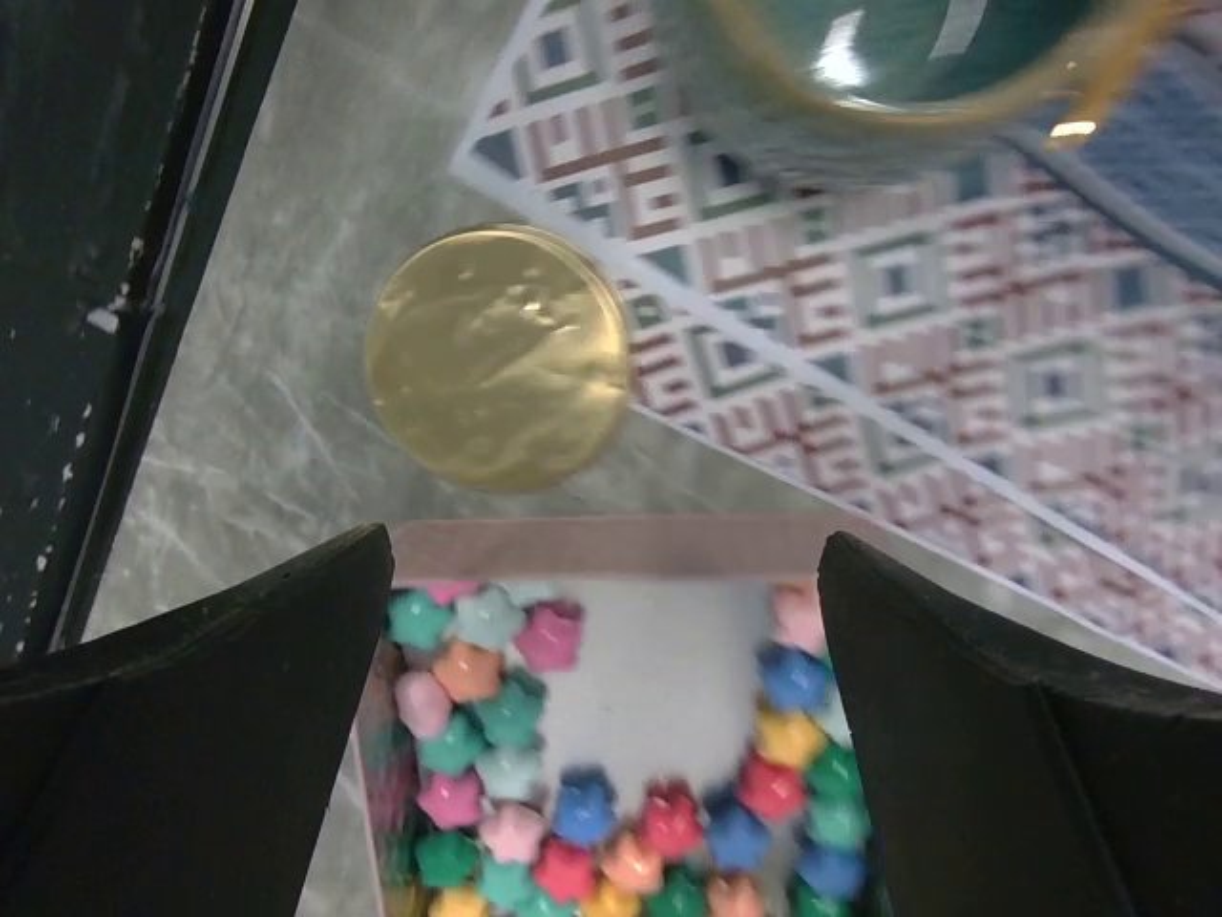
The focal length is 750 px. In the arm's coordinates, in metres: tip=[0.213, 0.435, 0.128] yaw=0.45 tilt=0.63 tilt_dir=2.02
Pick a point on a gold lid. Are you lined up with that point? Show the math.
Gold lid: pixel (499, 335)
Where the gripper would land if lowered straight down: (614, 438)
Error right in the image ≈ -0.036 m
Error up in the image ≈ 0.034 m
Image right, in the arm's axes = (cos(yaw), sin(yaw)) = (cos(0.45), sin(0.45)) = (0.900, 0.435)
Image up, in the arm's axes = (-sin(yaw), cos(yaw)) = (-0.435, 0.900)
Move = error right × image right + error up × image up = -0.036 × (0.900, 0.435) + 0.034 × (-0.435, 0.900) = (-0.047, 0.015) m
Goal = tip + move = (0.213, 0.435) + (-0.047, 0.015) = (0.166, 0.450) m
Distance to move = √((-0.047)² + 0.015²) = 0.049 m
Lined up (within 0.02 m)? 0.049 ≥ 0.02, so no
